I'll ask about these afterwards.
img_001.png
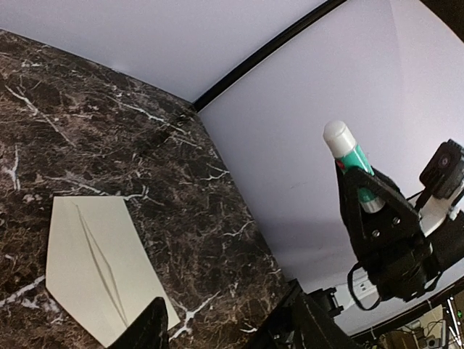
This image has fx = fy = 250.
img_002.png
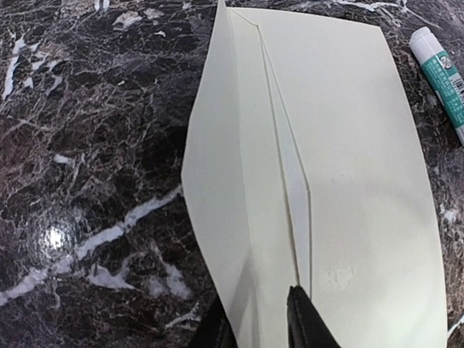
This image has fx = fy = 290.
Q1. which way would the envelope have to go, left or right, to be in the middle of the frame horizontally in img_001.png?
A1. right

